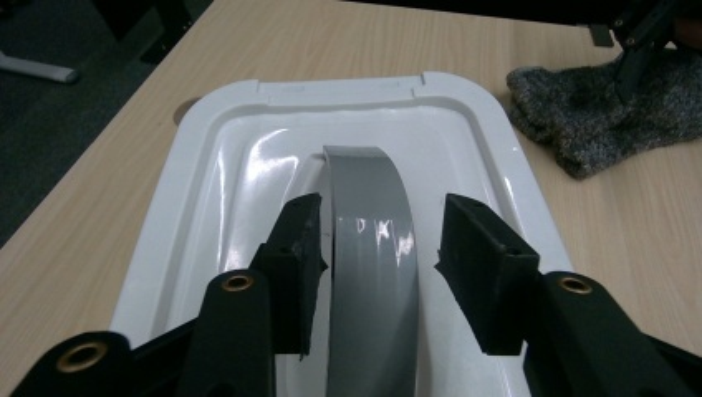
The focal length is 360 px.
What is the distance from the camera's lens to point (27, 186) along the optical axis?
1188 mm

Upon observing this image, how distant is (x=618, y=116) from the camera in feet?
1.03

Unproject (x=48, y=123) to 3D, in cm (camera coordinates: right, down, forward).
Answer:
(-114.5, -28.6, 134.9)

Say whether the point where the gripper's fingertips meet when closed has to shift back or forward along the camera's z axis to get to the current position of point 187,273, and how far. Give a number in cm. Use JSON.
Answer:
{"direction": "forward", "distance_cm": 3.4}

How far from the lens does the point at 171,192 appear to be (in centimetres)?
16.0

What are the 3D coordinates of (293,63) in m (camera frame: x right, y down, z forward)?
(-0.068, -0.159, 0.423)

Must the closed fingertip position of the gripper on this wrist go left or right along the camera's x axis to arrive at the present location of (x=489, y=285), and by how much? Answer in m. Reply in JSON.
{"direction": "right", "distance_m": 0.020}

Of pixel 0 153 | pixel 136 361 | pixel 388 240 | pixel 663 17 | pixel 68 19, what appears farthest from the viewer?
pixel 68 19

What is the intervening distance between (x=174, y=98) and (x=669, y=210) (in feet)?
1.60

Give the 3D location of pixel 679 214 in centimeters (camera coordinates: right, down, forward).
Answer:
(27.6, 1.3, 30.0)

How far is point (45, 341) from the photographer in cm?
25.3

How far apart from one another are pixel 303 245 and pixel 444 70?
0.39m

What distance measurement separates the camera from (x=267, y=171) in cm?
18.1

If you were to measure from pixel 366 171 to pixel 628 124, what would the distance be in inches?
13.22

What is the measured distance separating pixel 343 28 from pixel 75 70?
1620 millimetres

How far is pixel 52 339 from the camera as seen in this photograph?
25.3 cm

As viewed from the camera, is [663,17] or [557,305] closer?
[557,305]

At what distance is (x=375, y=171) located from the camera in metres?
0.11

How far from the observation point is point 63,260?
288mm

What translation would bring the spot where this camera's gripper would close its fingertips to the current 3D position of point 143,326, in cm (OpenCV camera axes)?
(-8.3, 3.8, 1.3)

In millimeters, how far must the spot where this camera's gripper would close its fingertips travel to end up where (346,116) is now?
100

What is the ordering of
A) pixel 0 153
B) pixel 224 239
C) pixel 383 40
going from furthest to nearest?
1. pixel 0 153
2. pixel 383 40
3. pixel 224 239

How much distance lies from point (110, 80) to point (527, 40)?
5.358 ft

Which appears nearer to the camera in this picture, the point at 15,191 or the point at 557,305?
the point at 557,305

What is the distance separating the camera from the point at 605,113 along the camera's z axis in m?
0.31
